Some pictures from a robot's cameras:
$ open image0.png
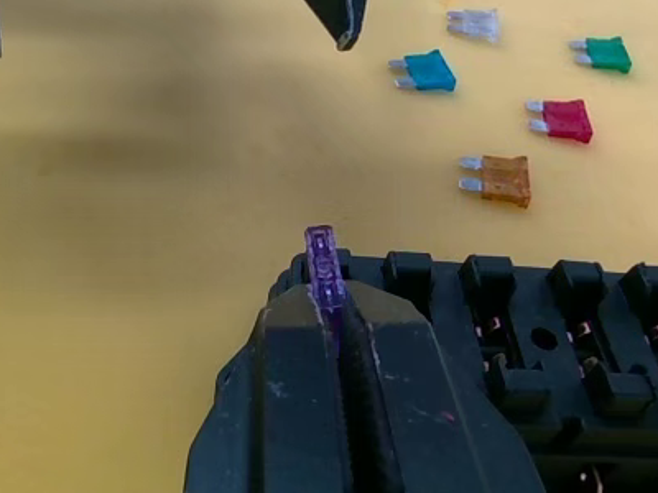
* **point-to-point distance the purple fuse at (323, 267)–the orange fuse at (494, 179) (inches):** 3
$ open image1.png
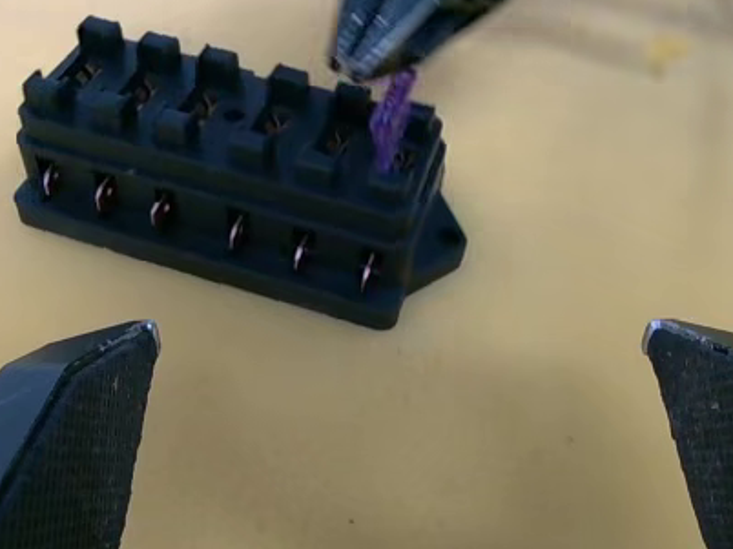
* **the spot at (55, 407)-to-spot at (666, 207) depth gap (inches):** 5
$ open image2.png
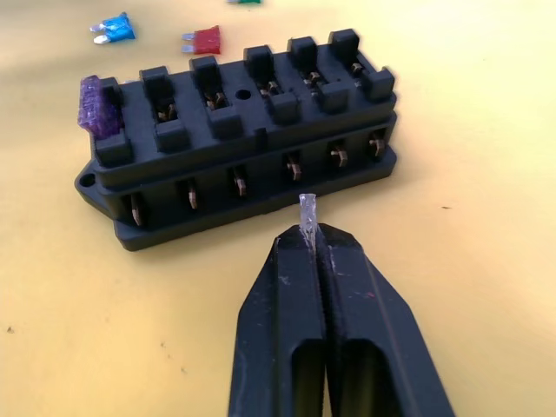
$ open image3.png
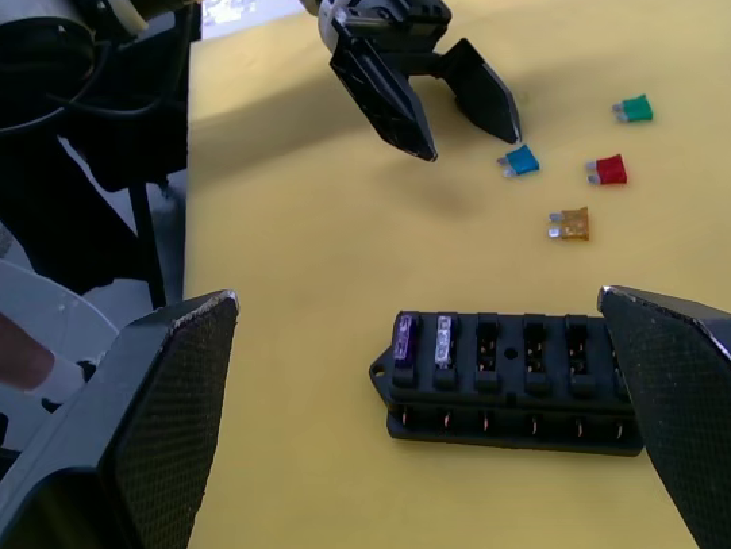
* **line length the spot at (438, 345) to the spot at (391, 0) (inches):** 7
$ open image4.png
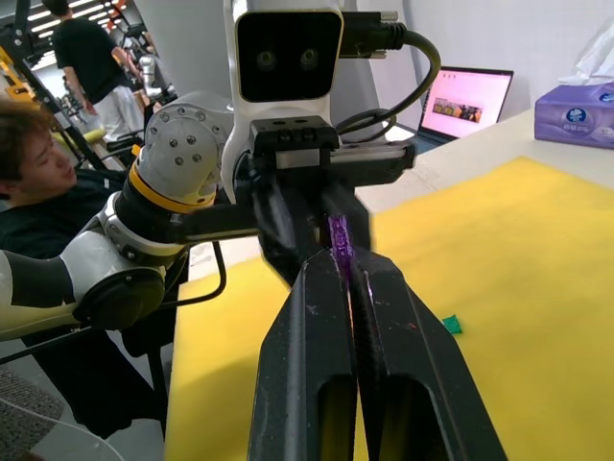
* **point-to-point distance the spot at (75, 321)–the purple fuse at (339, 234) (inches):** 10
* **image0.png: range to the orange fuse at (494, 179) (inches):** 7
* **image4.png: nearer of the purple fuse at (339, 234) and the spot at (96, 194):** purple fuse at (339, 234)
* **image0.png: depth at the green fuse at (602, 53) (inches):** 9
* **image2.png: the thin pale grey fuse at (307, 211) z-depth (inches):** 4
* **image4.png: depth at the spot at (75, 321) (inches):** 11
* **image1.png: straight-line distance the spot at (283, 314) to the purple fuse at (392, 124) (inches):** 2
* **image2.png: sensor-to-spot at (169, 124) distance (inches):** 4
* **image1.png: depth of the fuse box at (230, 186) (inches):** 6
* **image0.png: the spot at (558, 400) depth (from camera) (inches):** 4
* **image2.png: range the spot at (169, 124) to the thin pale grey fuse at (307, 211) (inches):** 2
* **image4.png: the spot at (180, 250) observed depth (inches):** 12
